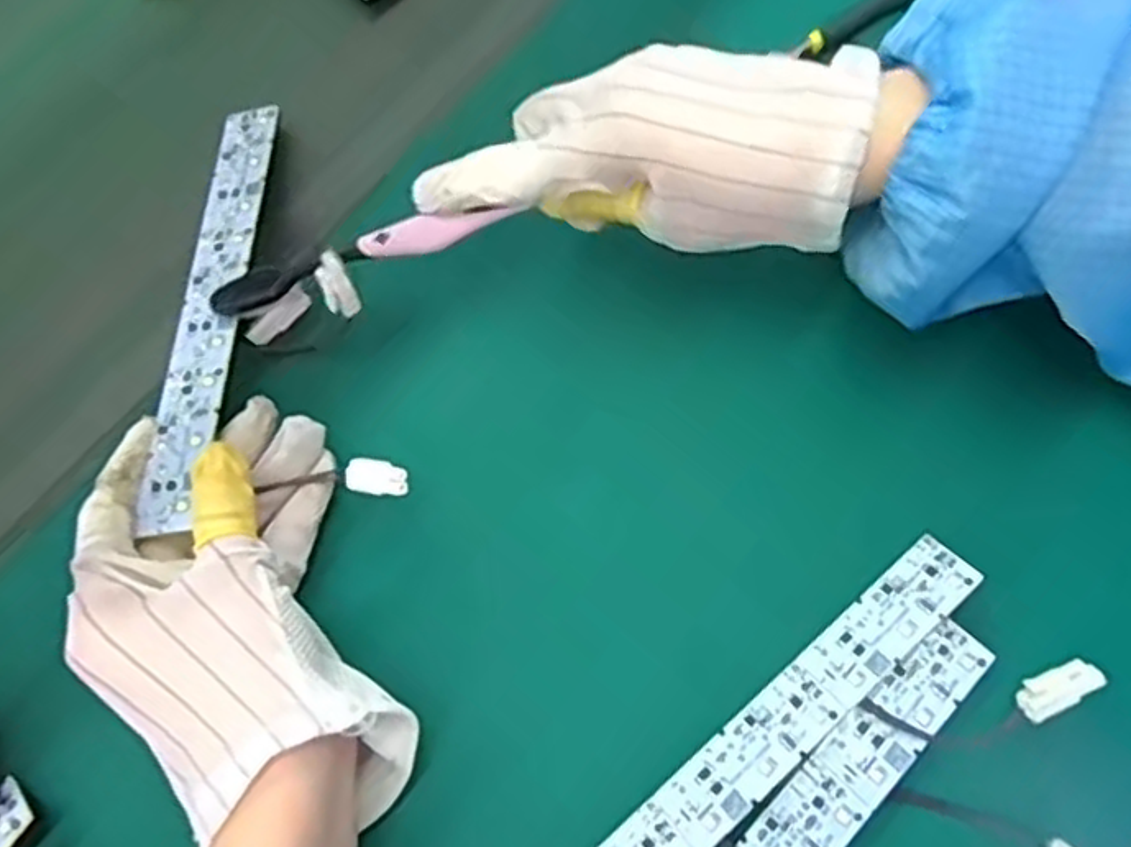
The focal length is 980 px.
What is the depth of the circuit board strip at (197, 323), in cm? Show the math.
Edge pixels: (256, 108), (161, 537)
Physical size ≈ 16.7 cm
Size in the image = √((256 - 161)² + (537 - 108)²) = 439 px
Depth = focal length × physical size / size in the image = 980 × 16.7 / 439 = 37.3 cm
